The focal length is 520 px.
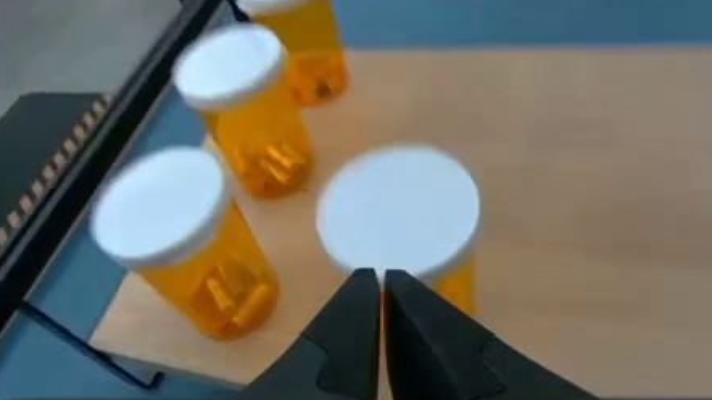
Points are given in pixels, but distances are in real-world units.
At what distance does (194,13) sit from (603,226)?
366mm

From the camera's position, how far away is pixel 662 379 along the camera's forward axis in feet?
0.545

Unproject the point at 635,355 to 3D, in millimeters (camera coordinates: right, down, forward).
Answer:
(91, 50, 172)

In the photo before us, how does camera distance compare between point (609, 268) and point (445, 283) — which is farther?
point (609, 268)

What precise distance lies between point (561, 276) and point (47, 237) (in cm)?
29.1

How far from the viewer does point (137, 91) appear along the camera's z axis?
14.87 inches

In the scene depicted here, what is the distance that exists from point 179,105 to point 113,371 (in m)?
0.206

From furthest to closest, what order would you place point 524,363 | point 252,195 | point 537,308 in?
point 252,195, point 537,308, point 524,363

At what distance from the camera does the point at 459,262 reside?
13.4 cm

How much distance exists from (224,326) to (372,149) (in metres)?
0.110

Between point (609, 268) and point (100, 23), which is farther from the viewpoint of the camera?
point (100, 23)

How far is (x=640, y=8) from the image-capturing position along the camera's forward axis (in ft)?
1.122

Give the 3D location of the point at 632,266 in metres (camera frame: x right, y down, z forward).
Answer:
(0.099, 0.024, 0.191)

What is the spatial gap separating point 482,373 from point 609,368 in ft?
0.428

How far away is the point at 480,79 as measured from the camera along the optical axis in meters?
0.269

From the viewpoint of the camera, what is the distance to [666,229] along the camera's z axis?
198 millimetres

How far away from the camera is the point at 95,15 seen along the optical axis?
2310 millimetres

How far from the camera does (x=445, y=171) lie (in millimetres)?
150

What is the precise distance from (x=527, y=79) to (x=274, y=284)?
15.9 cm

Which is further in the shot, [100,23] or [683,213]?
[100,23]

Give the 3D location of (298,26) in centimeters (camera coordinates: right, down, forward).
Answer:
(-2.7, -8.2, 24.6)

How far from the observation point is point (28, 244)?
30.1 centimetres

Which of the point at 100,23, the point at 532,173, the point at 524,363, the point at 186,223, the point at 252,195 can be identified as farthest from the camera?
the point at 100,23
